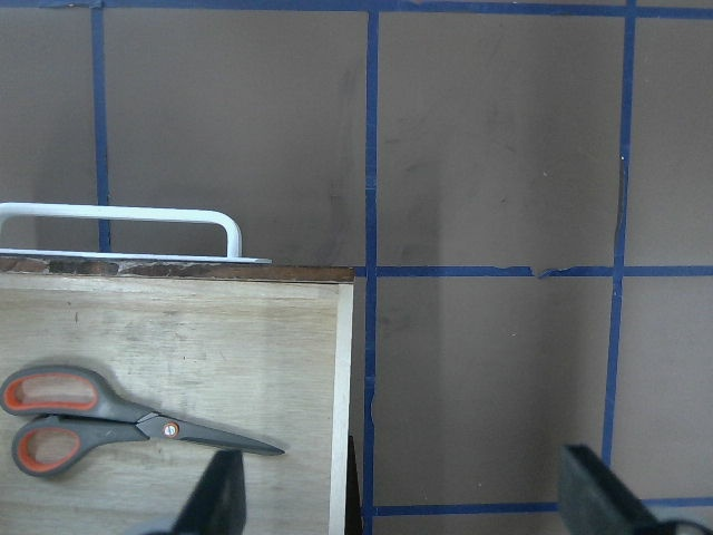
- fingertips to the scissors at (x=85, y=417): 0.295 metres
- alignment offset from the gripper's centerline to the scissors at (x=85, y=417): 0.206 metres left, 0.066 metres down
